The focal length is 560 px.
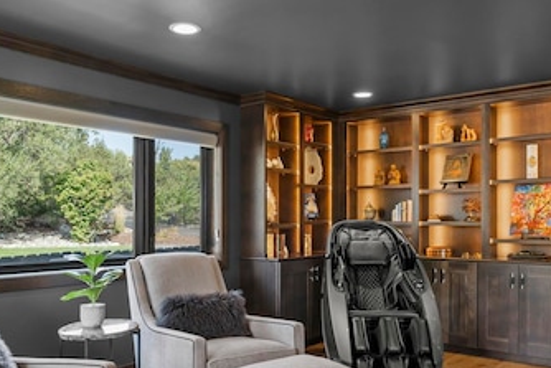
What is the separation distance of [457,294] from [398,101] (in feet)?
6.41

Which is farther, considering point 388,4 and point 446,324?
point 446,324

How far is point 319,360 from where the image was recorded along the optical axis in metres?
2.90

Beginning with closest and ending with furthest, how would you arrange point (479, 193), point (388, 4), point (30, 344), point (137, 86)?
point (388, 4), point (30, 344), point (137, 86), point (479, 193)

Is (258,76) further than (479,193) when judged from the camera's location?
No

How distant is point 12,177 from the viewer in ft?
12.2

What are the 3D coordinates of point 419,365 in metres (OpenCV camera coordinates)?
(1.00, 1.26, 3.83)

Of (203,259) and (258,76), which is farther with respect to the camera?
(258,76)

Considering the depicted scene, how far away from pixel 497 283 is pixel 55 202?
370cm

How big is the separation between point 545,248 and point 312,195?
224cm

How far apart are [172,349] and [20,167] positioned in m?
1.74

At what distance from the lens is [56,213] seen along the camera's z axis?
3967 mm

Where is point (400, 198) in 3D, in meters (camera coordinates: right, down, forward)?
(1.33, 0.17, 6.01)

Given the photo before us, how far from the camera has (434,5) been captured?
3.07 metres

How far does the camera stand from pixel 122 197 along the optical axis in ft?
14.5

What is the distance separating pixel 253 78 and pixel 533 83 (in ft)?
7.87

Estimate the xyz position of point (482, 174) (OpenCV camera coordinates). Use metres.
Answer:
(1.90, -0.08, 5.20)

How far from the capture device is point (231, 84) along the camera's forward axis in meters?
4.90

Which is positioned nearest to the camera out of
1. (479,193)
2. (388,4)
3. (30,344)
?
(388,4)

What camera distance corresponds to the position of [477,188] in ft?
17.3

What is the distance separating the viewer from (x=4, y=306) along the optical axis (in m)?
3.47

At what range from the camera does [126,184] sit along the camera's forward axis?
4460mm

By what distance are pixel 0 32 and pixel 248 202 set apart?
248 centimetres
